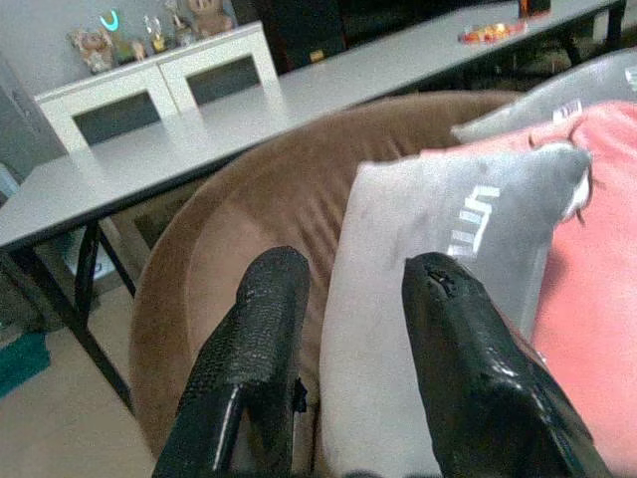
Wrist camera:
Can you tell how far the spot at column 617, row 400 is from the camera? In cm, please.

~38.2 cm

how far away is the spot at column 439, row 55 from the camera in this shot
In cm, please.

~97.3 cm

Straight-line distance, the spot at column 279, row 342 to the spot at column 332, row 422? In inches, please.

~15.9 in

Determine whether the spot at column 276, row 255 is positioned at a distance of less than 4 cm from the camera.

No

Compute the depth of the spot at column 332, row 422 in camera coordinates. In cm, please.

~42.6 cm

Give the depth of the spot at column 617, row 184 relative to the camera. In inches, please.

~15.3 in

